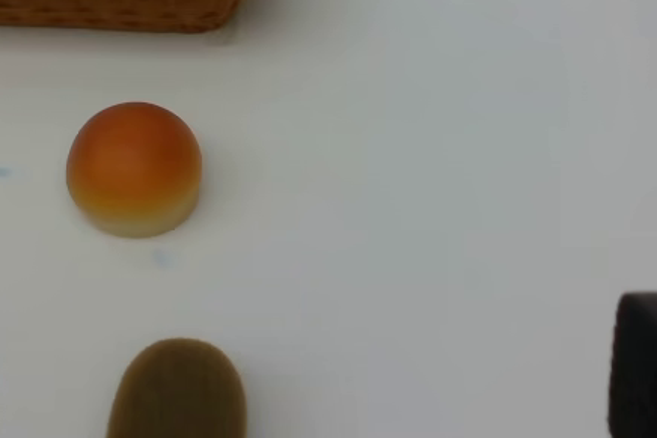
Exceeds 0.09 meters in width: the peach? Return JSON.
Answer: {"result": false}
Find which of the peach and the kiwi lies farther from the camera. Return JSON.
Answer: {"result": "peach"}
